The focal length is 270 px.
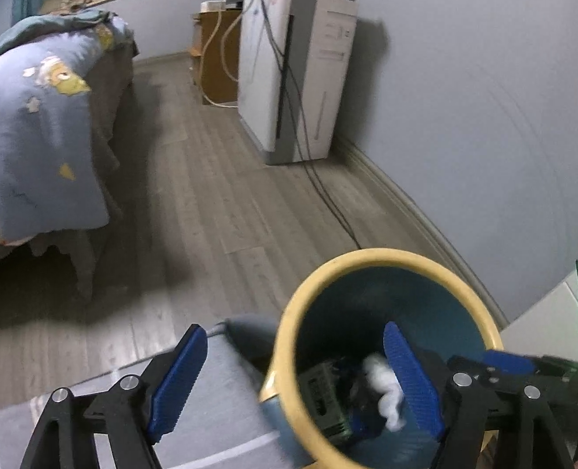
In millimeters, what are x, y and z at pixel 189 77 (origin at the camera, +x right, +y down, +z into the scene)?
(-723, -1162, 1647)

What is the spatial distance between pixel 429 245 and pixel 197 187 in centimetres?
67.2

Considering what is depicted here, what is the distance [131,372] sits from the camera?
0.20m

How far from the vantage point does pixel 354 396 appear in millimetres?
333

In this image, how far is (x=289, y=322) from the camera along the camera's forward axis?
0.23m

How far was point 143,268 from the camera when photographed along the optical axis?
553 mm

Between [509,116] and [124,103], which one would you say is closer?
[509,116]

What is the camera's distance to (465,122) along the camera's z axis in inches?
18.50

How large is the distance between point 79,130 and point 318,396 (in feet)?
1.86

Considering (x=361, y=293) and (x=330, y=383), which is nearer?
(x=361, y=293)

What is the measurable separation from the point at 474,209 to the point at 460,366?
489mm

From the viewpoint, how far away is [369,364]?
38.1 centimetres

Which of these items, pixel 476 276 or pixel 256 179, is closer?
pixel 476 276

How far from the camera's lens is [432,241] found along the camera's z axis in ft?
2.10

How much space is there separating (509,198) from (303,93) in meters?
0.60

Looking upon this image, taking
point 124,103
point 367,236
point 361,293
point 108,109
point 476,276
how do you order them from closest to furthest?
point 361,293, point 476,276, point 367,236, point 108,109, point 124,103

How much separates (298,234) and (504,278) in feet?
1.68

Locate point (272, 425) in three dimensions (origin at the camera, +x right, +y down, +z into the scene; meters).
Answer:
(-0.015, 0.162, 0.189)

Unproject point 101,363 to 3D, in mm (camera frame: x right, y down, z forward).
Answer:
(-372, 243, 390)

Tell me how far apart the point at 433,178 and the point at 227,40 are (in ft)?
3.52

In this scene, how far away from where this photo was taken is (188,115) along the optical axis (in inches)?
44.12

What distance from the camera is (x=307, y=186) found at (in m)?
0.81

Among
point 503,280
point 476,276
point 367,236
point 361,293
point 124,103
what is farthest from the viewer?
point 124,103
